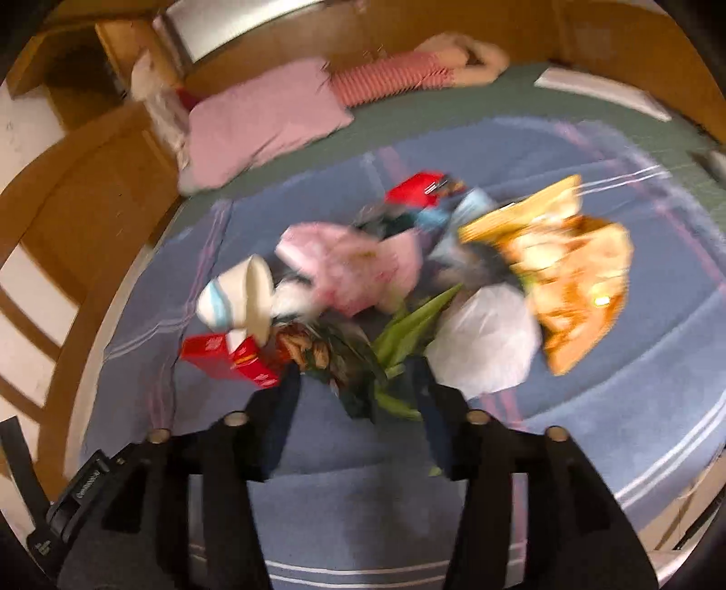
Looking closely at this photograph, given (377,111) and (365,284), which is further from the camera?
(377,111)

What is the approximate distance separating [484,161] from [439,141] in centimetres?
12.1

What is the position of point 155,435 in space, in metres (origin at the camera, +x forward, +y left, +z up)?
(0.060, 0.062, -0.043)

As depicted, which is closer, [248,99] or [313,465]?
[313,465]

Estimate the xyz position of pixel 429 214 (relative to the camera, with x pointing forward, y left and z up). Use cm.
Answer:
(27.9, -7.4, 8.5)

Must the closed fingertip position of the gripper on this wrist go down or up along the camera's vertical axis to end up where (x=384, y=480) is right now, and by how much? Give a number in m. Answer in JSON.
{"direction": "down", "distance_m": 0.090}

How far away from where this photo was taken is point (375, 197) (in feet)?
1.221

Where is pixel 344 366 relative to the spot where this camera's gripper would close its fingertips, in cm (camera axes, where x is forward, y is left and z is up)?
(4.7, 1.1, -1.0)

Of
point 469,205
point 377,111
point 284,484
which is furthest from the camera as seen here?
point 377,111

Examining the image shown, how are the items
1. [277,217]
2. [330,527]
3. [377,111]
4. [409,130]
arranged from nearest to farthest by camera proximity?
[330,527] → [277,217] → [409,130] → [377,111]

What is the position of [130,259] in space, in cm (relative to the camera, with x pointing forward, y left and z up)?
(56.5, 62.2, 9.5)

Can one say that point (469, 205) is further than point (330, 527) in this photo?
Yes

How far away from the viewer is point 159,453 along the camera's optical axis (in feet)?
0.176

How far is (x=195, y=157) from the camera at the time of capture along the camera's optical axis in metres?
0.667

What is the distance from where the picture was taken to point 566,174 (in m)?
0.279

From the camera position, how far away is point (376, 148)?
490 mm

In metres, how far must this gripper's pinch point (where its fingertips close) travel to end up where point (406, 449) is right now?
0.087

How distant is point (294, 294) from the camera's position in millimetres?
269

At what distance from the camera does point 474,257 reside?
0.218m

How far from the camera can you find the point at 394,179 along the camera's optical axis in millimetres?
388

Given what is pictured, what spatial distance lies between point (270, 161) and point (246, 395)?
2.125ft

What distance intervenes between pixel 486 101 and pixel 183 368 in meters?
0.830

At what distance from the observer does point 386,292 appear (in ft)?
0.777

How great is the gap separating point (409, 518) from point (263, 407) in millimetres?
138

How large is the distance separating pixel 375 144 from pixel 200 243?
1.308 feet

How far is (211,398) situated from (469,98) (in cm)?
84.9

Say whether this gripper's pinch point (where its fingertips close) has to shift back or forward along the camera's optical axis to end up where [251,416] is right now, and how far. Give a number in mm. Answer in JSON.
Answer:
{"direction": "back", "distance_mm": 52}
